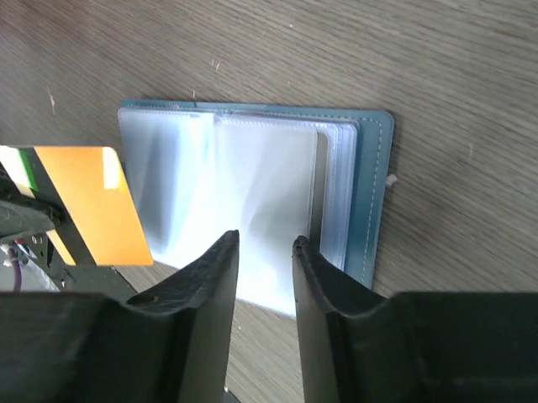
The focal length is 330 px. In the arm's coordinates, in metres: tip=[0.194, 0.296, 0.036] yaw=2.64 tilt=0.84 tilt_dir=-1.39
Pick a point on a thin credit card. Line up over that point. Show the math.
Thin credit card: pixel (81, 180)
Spot straight below the gripper: (277, 233)
Offset right in the picture ≈ -0.078 m
Offset up in the picture ≈ 0.026 m
Picture right, in the arm's axes = (cos(yaw), sin(yaw)) = (cos(2.64), sin(2.64)) = (-0.877, 0.481)
Picture up, in the arm's axes = (-sin(yaw), cos(yaw)) = (-0.481, -0.877)
Move = offset right * picture right + offset up * picture up = -0.078 * (-0.877, 0.481) + 0.026 * (-0.481, -0.877) = (0.056, -0.060) m
Target = tip + move = (0.194, 0.296) + (0.056, -0.060) = (0.250, 0.236) m
Length of the move = sqrt(0.056^2 + (-0.060)^2) = 0.082 m
Already lined up (within 0.02 m)? 0.082 >= 0.02, so no
